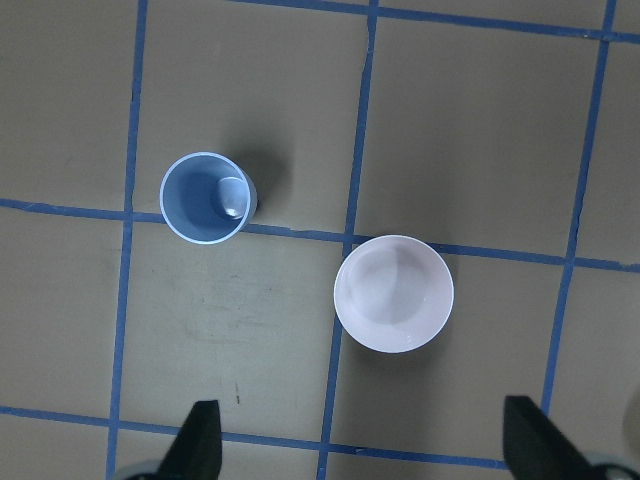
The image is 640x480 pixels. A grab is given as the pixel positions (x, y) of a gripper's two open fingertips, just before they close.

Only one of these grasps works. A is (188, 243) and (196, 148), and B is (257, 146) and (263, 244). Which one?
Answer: A

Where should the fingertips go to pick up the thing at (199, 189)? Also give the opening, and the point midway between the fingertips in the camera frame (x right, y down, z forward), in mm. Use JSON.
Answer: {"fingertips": [[210, 149], [213, 247]], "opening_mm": 90, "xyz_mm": [-102, -40, 427]}

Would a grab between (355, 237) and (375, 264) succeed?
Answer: Yes

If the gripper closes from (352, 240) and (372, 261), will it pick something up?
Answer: Yes

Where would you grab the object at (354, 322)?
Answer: [[348, 340], [373, 317]]

